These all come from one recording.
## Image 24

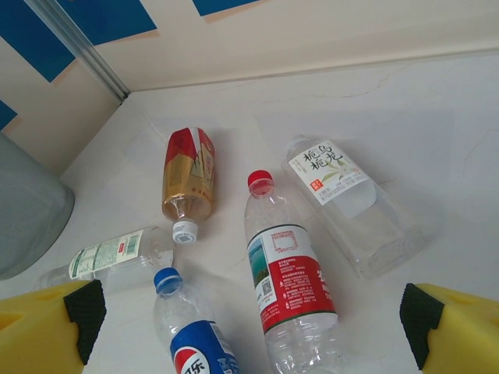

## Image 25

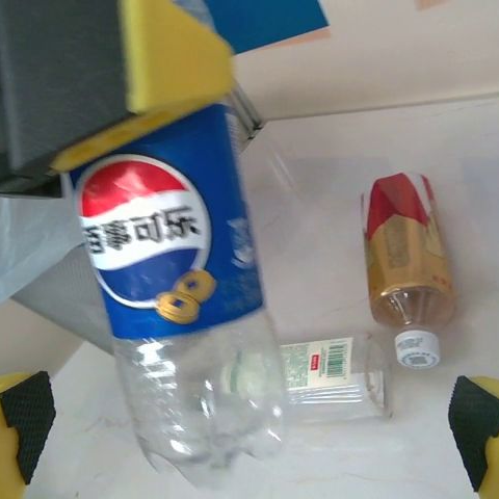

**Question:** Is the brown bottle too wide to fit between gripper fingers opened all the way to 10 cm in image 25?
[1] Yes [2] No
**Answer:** [2]

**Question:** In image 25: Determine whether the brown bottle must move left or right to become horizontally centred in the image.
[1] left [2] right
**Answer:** [1]

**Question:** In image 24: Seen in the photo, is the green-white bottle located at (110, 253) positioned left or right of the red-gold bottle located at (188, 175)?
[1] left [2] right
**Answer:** [1]

